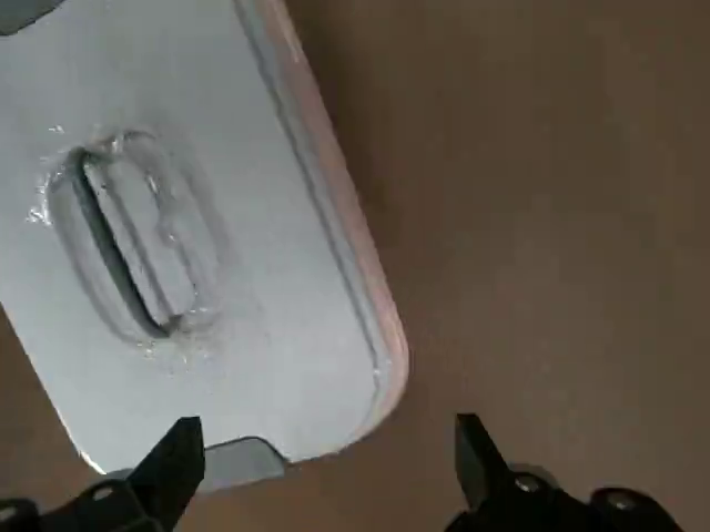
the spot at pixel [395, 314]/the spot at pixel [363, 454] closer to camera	the spot at pixel [395, 314]
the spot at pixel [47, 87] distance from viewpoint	0.25m
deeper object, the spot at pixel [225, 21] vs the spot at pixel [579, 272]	the spot at pixel [579, 272]
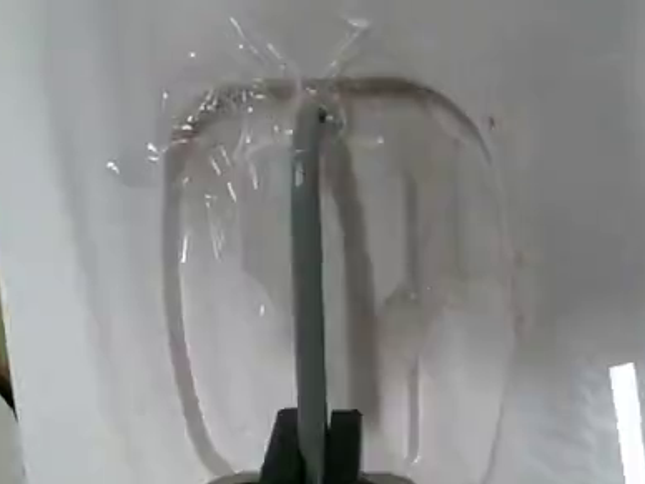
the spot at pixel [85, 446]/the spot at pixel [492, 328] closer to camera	the spot at pixel [492, 328]
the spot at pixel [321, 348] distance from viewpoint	0.17m
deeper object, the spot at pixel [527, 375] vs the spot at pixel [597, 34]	the spot at pixel [527, 375]
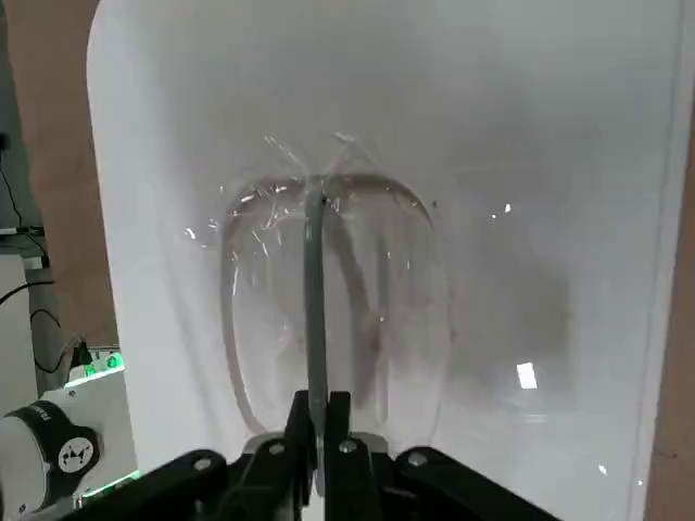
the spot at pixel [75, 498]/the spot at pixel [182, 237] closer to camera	the spot at pixel [182, 237]
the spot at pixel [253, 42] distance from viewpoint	0.15m
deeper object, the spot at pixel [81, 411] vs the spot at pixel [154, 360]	the spot at pixel [81, 411]
